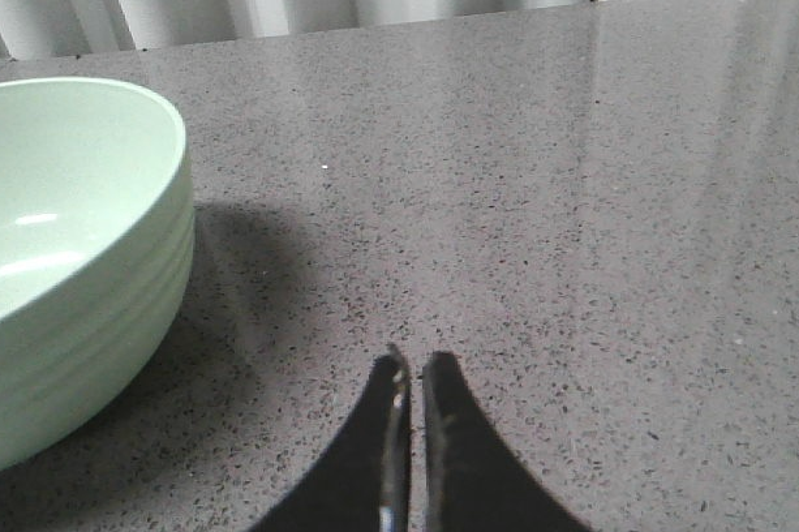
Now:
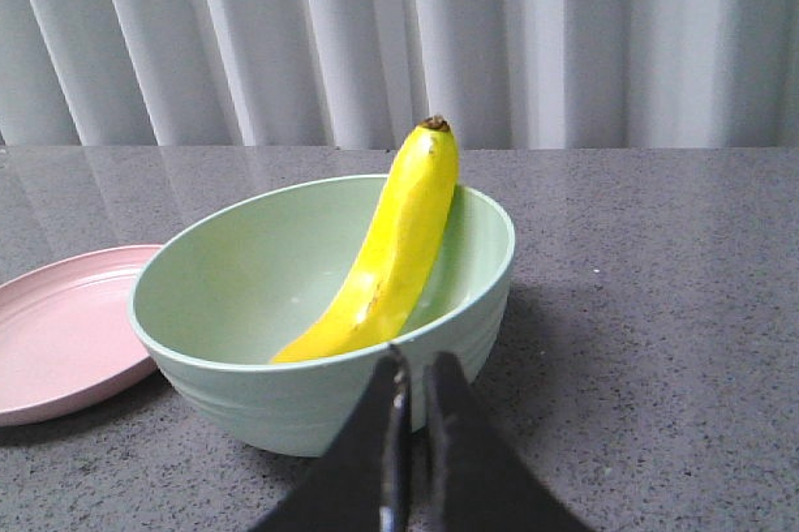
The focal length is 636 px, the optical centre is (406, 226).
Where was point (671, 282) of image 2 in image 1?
[402, 167]
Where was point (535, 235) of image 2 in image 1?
[257, 136]
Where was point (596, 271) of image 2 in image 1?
[324, 168]
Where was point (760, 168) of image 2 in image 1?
[483, 36]
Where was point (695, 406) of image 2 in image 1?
[426, 298]
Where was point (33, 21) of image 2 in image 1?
out of view
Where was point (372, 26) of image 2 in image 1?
out of view
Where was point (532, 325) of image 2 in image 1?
[253, 242]
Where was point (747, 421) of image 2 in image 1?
[477, 303]
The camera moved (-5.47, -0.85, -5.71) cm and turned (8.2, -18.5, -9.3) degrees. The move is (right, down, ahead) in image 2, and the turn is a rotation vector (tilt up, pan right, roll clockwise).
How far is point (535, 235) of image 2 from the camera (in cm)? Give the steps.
In image 1: (257, 136)
Lens distortion: small
Without the rotation = (257, 136) rotated by (-8.2, 18.5, 9.3) degrees = (474, 223)
Parallax in x = 474 − 535 = -61 px
Pixels from centre = 474 − 406 = 68 px
Depth = (focal length × move right − pixels from centre × move ahead) ÷ parallax = (636 × (-5.47) − 68 × (-5.71)) ÷ (-61) = (-3478.92 − (-388.28)) ÷ (-61) = -3090.64 ÷ (-61) = 50.7 cm
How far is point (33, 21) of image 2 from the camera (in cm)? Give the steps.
In image 1: out of view, so can't triangulate
Depth ≈ 89.5 cm
